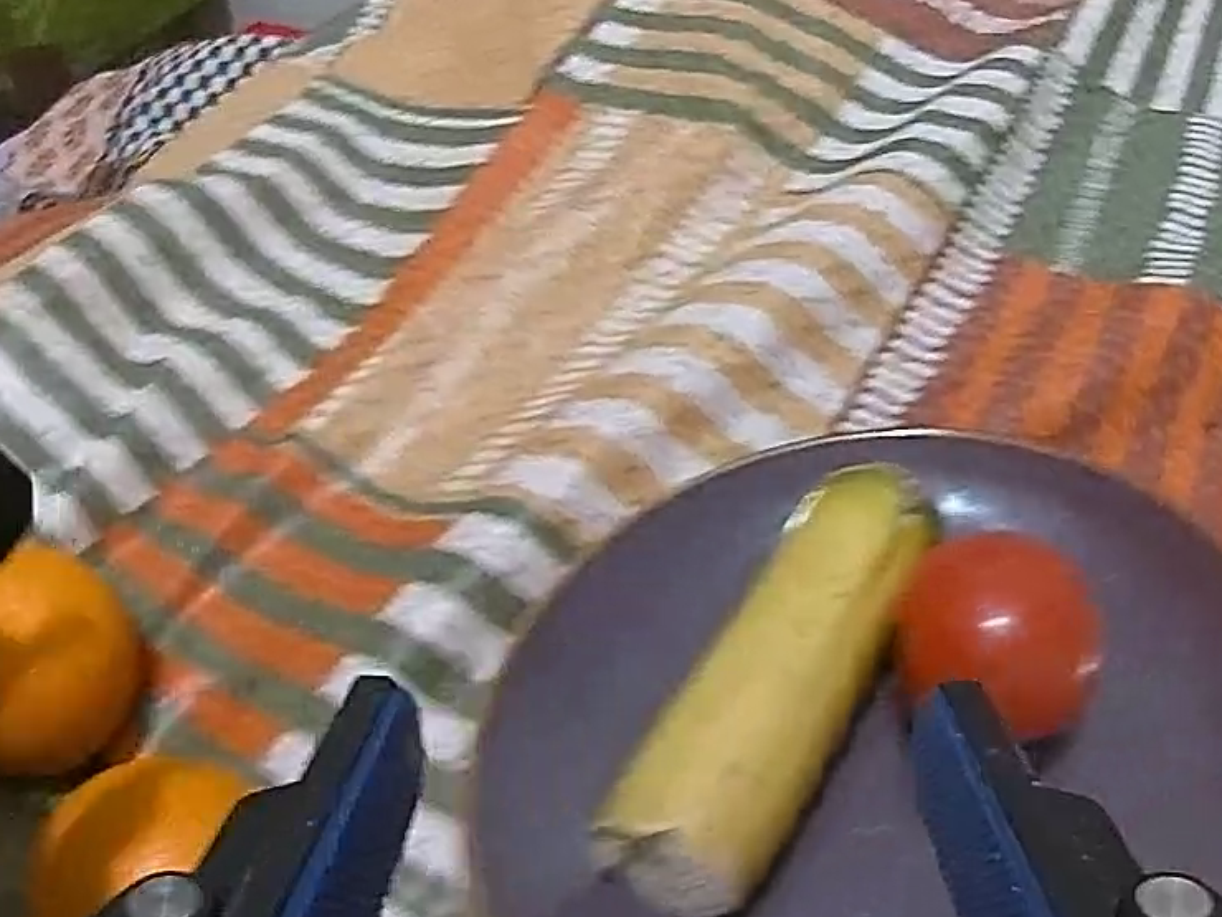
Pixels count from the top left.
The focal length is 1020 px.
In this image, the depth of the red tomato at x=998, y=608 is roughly 20cm.
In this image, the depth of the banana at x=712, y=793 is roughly 19cm.
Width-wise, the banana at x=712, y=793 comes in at 3cm.
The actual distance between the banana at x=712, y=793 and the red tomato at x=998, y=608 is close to 7cm.
